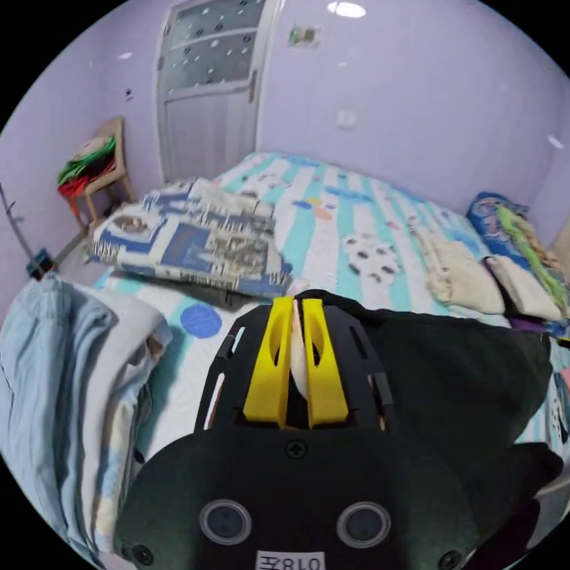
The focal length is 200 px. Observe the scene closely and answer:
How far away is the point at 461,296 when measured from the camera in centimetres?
45.3

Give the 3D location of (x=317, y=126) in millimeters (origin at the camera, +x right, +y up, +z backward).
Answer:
(209, 1158, -1145)

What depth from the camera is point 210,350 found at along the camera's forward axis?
1.066 ft

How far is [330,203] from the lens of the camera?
0.816 metres

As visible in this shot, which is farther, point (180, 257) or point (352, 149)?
point (352, 149)

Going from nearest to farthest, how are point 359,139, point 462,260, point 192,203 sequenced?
point 192,203 → point 462,260 → point 359,139

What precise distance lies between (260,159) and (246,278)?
116.7cm

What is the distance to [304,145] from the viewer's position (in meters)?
1.269

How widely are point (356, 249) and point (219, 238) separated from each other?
1.372 ft

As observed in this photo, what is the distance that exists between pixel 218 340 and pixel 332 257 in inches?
14.94

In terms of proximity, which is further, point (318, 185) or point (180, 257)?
point (318, 185)

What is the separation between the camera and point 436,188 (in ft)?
3.821

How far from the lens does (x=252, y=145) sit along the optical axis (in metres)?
1.378

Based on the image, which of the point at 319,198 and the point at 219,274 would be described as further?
the point at 319,198

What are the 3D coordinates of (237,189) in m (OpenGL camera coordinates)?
(-0.208, 0.414, -0.786)

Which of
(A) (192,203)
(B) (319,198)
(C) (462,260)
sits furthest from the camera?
(B) (319,198)

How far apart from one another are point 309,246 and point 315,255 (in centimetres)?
4.0

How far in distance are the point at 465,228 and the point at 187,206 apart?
1.690 metres

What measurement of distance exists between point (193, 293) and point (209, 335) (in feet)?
0.351

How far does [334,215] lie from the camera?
737 millimetres

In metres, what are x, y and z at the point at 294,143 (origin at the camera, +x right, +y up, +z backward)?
(0.053, 1.085, -1.276)

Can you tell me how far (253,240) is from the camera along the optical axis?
42.2 centimetres

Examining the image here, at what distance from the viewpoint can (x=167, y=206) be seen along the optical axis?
430 millimetres
